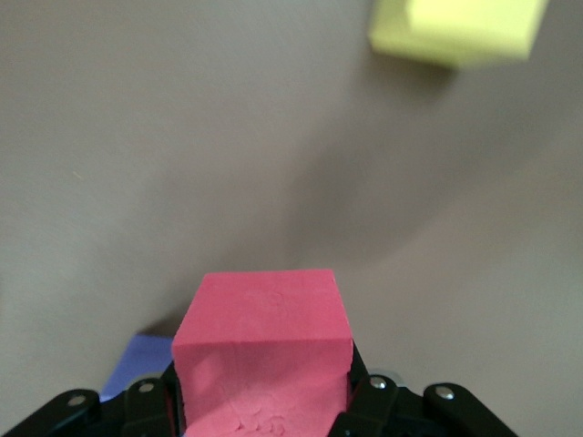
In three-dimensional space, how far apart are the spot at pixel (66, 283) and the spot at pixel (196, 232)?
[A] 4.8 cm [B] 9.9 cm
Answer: B
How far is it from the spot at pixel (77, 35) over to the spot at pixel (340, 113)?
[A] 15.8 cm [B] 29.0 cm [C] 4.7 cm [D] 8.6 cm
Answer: A
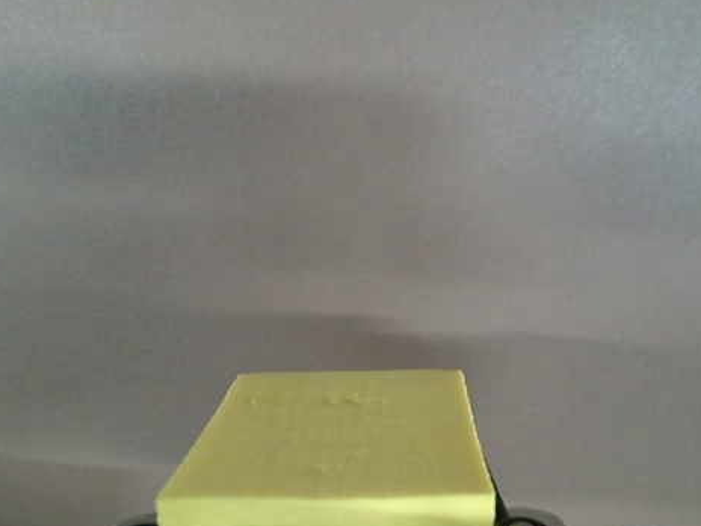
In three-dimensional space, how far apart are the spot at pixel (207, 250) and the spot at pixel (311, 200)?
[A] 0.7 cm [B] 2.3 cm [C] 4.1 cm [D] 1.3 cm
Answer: C
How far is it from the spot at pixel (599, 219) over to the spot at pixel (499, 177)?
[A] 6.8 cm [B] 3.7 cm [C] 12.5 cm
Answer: B
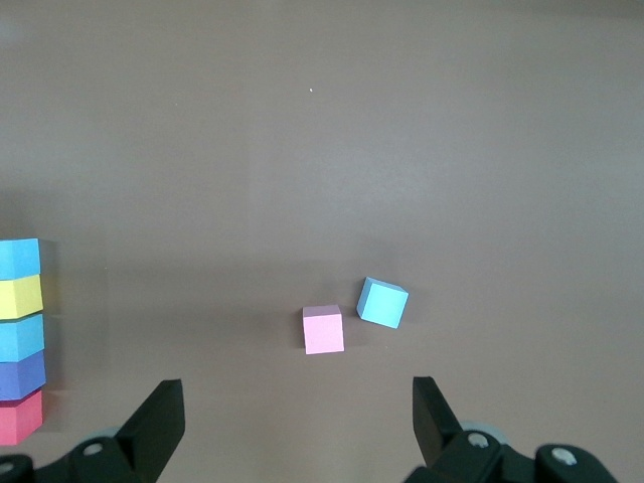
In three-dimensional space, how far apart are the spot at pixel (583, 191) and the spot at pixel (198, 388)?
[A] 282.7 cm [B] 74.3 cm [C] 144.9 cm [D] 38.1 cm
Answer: B
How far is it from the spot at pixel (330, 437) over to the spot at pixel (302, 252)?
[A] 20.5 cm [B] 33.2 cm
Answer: B
